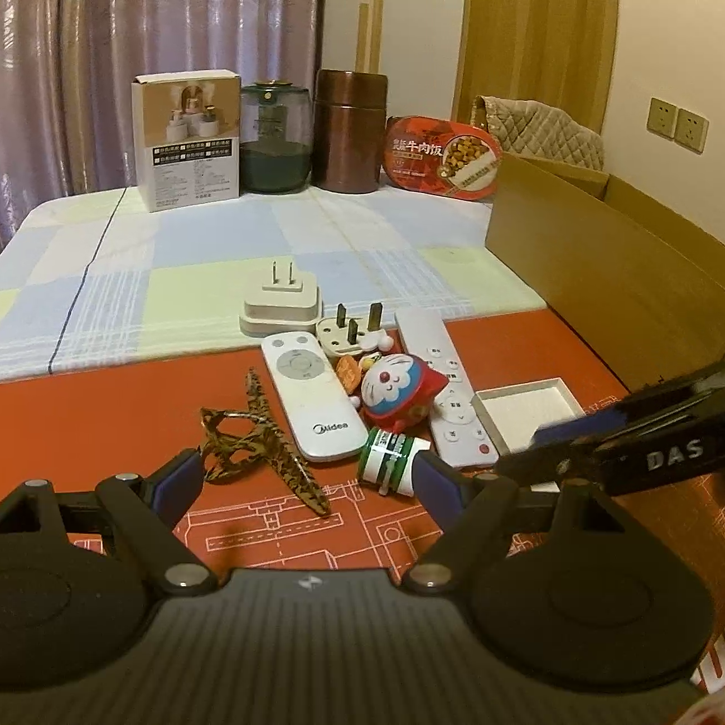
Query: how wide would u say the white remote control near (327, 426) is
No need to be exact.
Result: Approx. 4 centimetres.
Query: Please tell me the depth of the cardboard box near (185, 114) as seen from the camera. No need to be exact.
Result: Approx. 45 centimetres.
